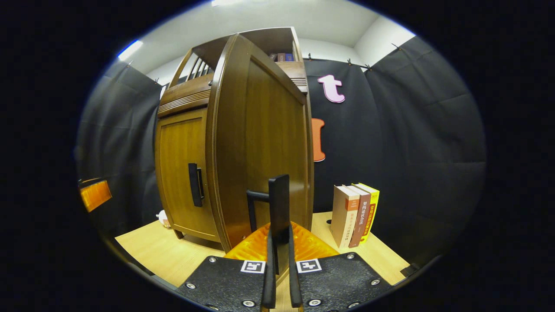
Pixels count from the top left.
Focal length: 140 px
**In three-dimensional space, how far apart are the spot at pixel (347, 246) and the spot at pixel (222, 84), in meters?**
0.692 m

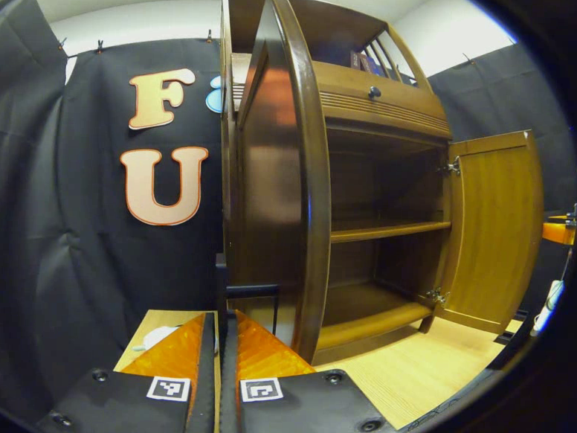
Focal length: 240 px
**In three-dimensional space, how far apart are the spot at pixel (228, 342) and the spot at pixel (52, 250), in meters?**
0.856 m

